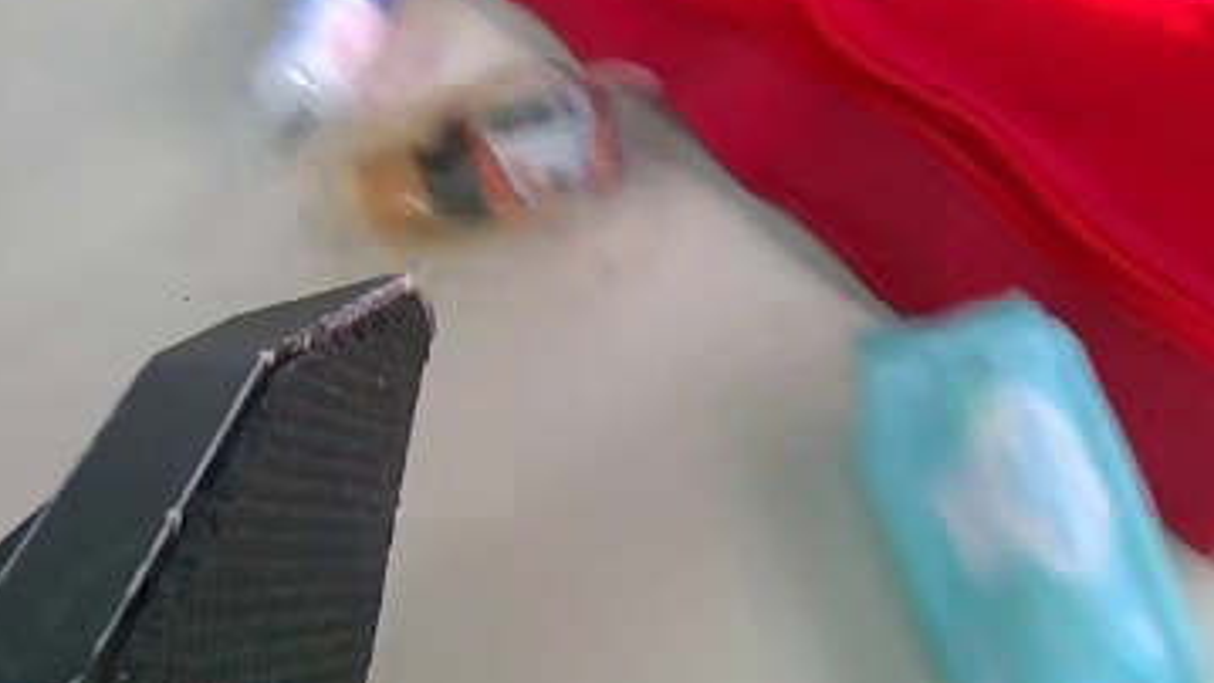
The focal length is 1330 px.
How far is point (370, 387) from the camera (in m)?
0.09
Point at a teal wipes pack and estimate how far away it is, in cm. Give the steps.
Position in the image: (995, 464)
Opposite edges: (918, 615), (1159, 527)
Span in the image = √((1159 − 918)² + (615 − 527)²) = 257 px
Real span ≈ 4.6 cm
Distance from the camera = focal length × real span / span in the image = 1330 × 4.6 / 257 = 23.8 cm
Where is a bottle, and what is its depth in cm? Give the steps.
Position in the image: (522, 143)
Opposite edges: (335, 207), (617, 113)
Span in the image = √((617 − 335)² + (207 − 113)²) = 297 px
Real span ≈ 7.0 cm
Distance from the camera = focal length × real span / span in the image = 1330 × 7.0 / 297 = 31.3 cm
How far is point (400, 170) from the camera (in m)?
0.31
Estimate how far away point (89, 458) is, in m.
0.07
